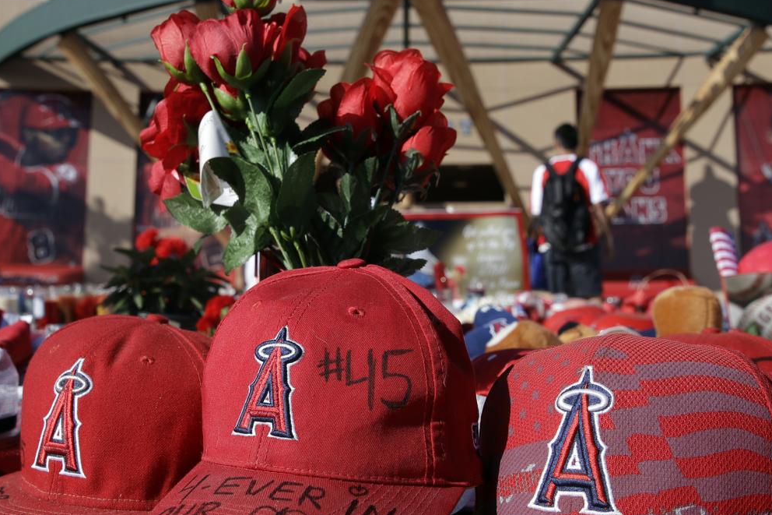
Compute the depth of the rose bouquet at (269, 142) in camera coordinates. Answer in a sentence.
The camera sees the rose bouquet at (269, 142) at a depth of 85.1cm.

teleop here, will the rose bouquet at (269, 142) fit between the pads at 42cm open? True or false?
True

